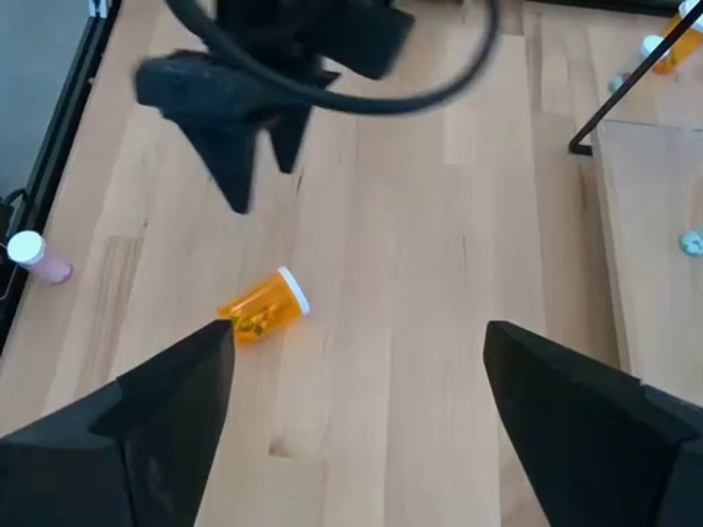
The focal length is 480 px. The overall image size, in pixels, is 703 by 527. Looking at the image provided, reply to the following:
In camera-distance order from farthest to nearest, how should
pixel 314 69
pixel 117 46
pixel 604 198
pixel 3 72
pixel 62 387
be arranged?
pixel 3 72
pixel 117 46
pixel 604 198
pixel 62 387
pixel 314 69

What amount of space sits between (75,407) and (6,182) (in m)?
1.567

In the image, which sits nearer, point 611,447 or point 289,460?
point 611,447

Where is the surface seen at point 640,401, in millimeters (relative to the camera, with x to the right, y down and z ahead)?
(41, 20, 71)

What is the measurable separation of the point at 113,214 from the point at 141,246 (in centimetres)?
4.5

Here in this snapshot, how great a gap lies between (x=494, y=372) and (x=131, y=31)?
1.865 ft

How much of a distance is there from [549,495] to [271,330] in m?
0.336

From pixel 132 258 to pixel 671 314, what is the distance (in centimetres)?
46.9

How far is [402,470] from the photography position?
0.386 m

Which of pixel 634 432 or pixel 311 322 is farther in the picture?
pixel 311 322

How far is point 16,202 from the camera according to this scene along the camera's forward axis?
1.356 feet

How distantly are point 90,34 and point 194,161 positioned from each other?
0.683 feet

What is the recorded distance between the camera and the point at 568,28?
1.907 feet

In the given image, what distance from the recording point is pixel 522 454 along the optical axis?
9.4 centimetres

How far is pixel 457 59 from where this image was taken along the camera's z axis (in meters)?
0.545

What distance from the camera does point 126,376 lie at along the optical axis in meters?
0.072

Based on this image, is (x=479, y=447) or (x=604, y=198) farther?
(x=604, y=198)

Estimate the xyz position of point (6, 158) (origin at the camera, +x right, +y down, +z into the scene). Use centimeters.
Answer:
(-101.9, -30.9, 129.6)

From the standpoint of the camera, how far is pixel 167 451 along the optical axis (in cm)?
6.9

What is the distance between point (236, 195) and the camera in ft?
0.929

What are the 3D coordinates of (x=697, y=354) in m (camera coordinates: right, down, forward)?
(0.278, 0.074, 0.403)

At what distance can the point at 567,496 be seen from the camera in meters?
0.081

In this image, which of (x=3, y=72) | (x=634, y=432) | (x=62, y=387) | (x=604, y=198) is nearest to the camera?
(x=634, y=432)
